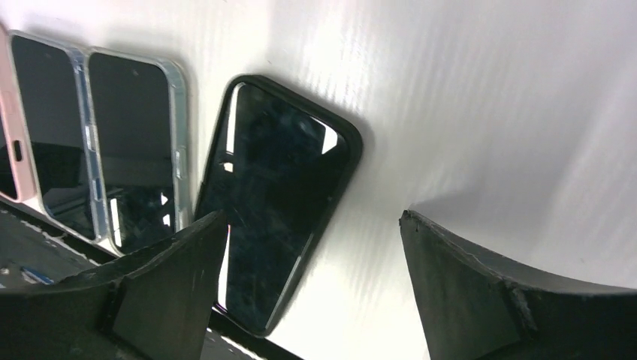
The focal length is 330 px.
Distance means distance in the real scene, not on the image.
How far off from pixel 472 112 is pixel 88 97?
22.3cm

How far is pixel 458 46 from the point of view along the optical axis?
4.77 inches

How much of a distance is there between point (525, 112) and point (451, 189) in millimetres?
40

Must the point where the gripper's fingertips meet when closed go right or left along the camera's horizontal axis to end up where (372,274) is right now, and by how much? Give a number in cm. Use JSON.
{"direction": "right", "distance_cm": 3.0}

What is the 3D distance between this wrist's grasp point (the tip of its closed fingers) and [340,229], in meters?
0.02

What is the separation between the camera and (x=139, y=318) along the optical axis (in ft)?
0.25

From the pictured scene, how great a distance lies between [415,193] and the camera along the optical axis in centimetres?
14.5

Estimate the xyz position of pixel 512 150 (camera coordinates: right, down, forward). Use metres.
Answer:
(0.075, -0.012, 0.124)

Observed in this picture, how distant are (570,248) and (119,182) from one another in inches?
9.99

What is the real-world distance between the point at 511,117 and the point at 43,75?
278 mm

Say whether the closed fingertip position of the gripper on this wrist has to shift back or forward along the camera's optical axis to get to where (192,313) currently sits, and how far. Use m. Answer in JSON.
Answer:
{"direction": "back", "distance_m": 0.043}

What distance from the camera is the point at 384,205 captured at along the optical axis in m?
0.15

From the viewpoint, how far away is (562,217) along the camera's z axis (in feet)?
0.41

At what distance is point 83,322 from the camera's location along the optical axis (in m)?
0.06

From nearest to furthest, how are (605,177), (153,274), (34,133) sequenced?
(153,274)
(605,177)
(34,133)

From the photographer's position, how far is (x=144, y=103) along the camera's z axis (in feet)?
0.60

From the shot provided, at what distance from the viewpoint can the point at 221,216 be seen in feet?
0.46

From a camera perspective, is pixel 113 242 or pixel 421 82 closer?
pixel 421 82

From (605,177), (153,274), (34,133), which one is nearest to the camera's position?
(153,274)

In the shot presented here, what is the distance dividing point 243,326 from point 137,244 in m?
0.10

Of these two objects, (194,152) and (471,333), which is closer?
(471,333)

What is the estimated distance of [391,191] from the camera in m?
0.15

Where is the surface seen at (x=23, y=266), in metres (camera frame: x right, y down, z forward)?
(-0.309, 0.090, 0.340)

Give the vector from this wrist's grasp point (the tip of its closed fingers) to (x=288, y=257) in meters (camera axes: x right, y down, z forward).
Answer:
(-0.014, 0.025, 0.028)

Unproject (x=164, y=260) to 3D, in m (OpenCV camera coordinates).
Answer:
(-0.042, 0.022, 0.088)

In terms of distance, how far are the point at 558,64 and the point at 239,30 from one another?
0.13 m
